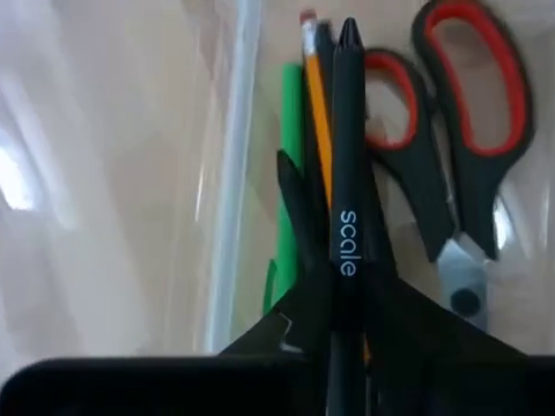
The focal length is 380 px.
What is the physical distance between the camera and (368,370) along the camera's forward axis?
9.2 cm

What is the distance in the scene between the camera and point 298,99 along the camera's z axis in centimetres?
16.2

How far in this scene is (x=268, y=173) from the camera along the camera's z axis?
180 mm

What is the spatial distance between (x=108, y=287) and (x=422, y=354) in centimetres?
18.5

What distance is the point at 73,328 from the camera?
0.21 meters

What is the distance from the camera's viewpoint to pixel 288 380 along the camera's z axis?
3.5cm

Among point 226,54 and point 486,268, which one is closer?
point 486,268

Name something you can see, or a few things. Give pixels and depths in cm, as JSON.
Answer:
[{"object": "black pen", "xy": [347, 173], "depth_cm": 10.0}, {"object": "lettering", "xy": [347, 270], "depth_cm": 9.3}, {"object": "orange pencil", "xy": [316, 104], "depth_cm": 14.6}, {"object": "green pen", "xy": [291, 116], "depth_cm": 16.0}]

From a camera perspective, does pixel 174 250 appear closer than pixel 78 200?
Yes

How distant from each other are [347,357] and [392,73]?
4.57 inches

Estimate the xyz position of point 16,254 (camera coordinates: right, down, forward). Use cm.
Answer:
(-15.0, 2.7, 23.0)

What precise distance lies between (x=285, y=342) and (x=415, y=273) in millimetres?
94

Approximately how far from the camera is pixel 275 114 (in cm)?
18.2

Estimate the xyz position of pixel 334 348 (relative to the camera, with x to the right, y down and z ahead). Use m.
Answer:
(0.014, 0.034, 0.090)

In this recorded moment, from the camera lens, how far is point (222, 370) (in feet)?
0.12

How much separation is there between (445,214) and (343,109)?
6.0 centimetres

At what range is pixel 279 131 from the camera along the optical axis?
18.1 cm

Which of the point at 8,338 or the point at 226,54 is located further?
the point at 8,338
